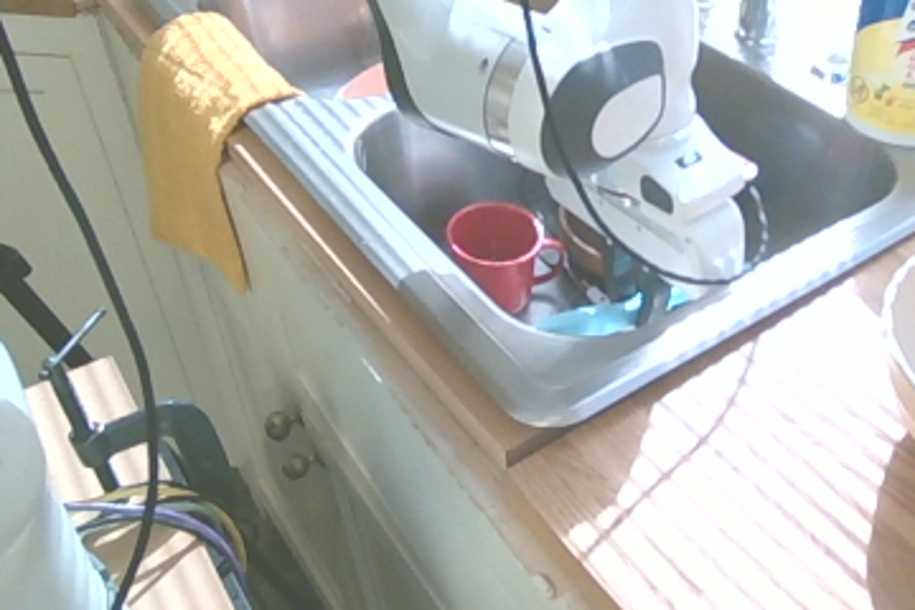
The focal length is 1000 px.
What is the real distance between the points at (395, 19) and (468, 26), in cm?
4.6
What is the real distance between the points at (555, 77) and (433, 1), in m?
0.105
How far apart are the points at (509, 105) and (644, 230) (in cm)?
19.2
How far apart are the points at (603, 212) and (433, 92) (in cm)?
20.3
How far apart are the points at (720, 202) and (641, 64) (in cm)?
13.0
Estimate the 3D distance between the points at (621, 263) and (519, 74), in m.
0.260
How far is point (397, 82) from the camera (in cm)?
65.7
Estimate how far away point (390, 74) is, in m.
0.658
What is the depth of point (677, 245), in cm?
73.1
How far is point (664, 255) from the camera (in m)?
0.749
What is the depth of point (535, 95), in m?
0.595
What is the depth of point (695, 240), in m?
0.697
